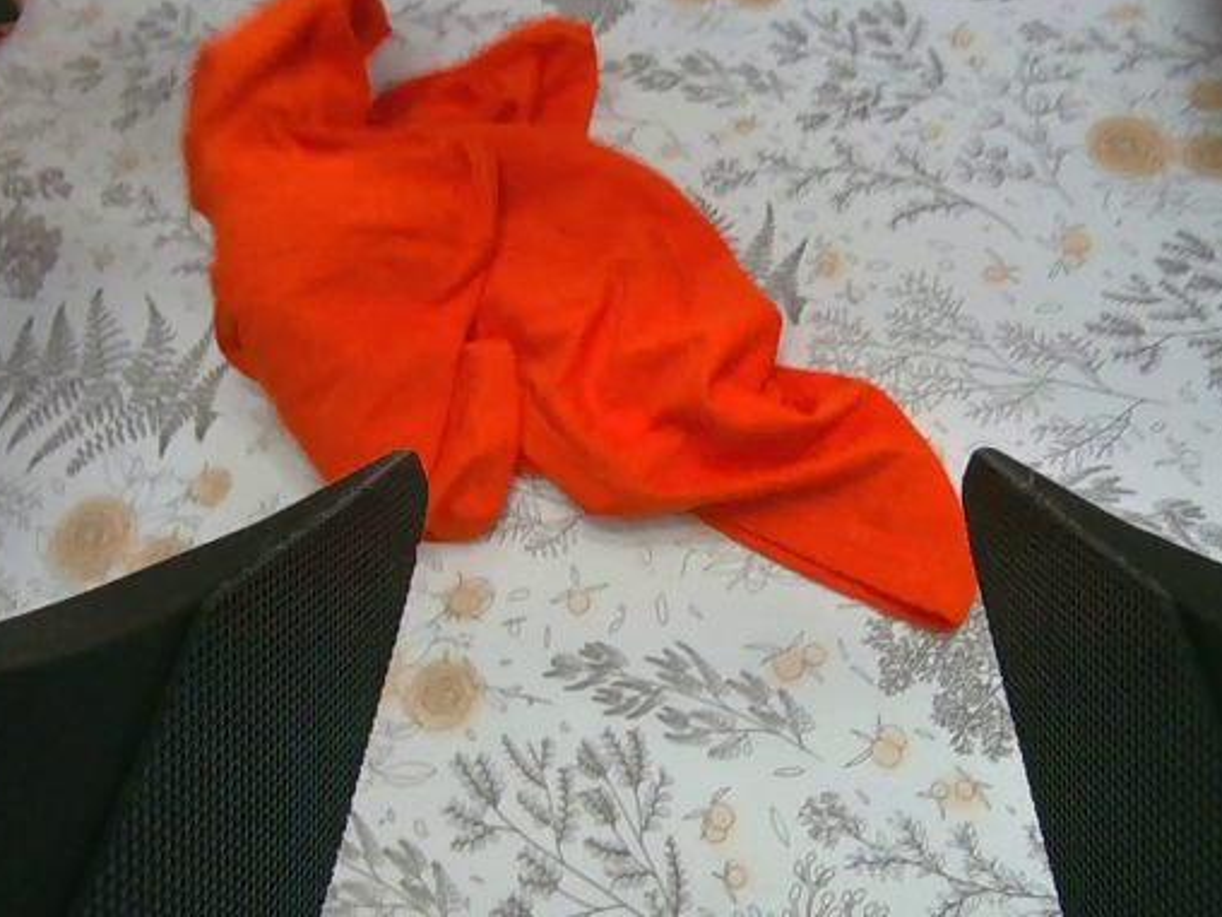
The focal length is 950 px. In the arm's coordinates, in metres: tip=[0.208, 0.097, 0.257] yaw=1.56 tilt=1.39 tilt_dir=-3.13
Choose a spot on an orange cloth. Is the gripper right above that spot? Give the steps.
Orange cloth: pixel (455, 280)
Going straight down, the gripper lands at: (770, 712)
Offset right in the image ≈ -0.138 m
Offset up in the image ≈ 0.185 m
Image right, in the arm's axes = (cos(yaw), sin(yaw)) = (cos(1.56), sin(1.56)) = (0.011, 1.000)
Image up, in the arm's axes = (-sin(yaw), cos(yaw)) = (-1.000, 0.011)
Move = offset right × image right + offset up × image up = -0.138 × (0.011, 1.000) + 0.185 × (-1.000, 0.011) = (-0.187, -0.136) m
Target = tip + move = (0.208, 0.097) + (-0.187, -0.136) = (0.021, -0.039) m
Distance to move = √((-0.187)² + (-0.136)²) = 0.231 m
Lined up (within 0.02 m)? 0.231 ≥ 0.02, so no
